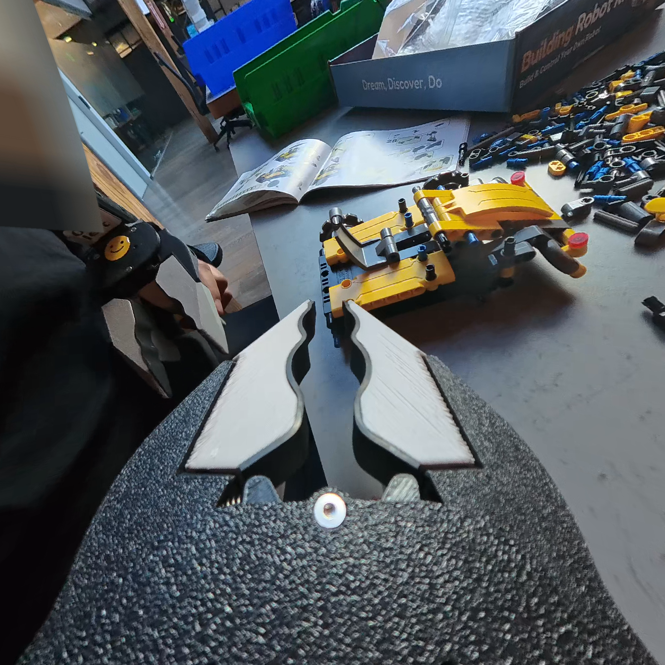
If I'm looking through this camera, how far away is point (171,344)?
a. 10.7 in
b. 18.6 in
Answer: a. 10.7 in
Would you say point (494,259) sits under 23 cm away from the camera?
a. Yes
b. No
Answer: a. Yes
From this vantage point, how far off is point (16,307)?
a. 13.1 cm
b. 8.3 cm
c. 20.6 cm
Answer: c. 20.6 cm
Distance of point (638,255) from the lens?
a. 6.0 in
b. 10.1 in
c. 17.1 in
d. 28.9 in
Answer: a. 6.0 in
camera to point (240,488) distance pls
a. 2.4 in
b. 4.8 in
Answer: a. 2.4 in
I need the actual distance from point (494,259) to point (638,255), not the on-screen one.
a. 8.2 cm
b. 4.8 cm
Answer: a. 8.2 cm
